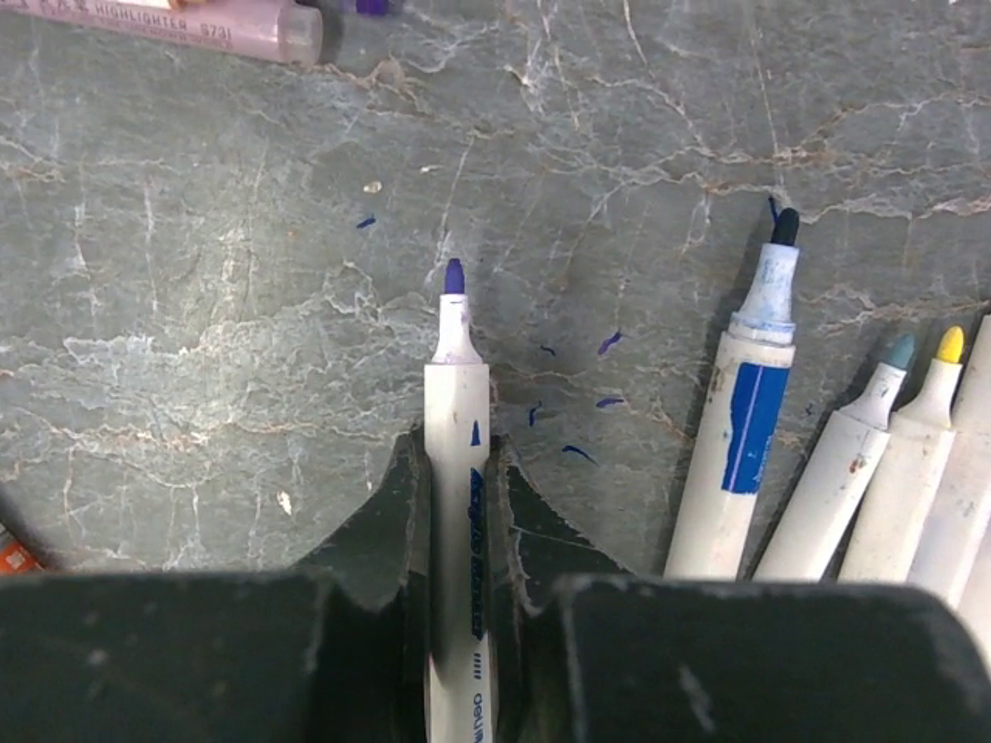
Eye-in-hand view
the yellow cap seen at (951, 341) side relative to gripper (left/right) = right
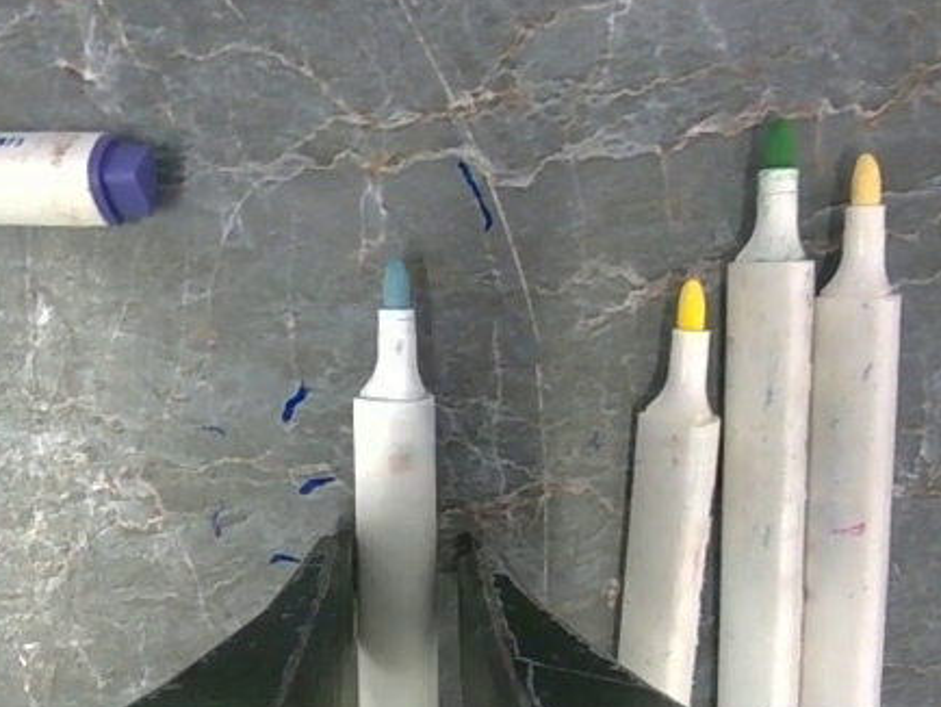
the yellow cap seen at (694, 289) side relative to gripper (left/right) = right
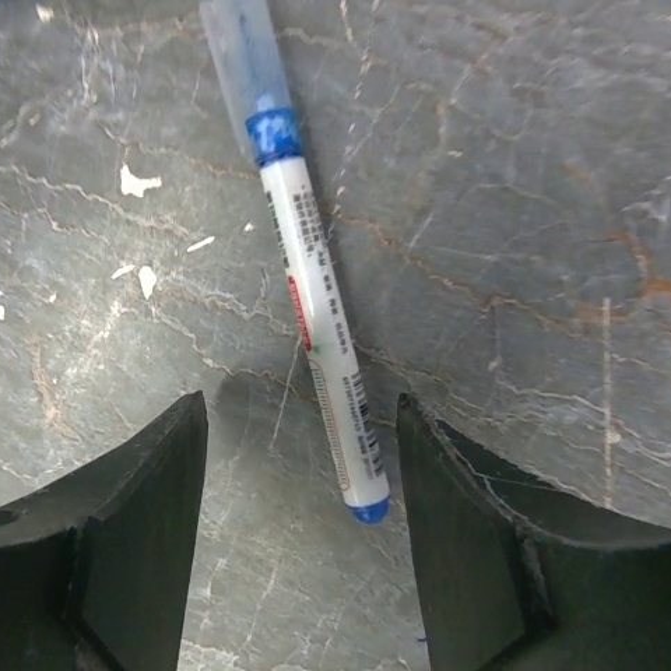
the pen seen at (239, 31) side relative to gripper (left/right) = left
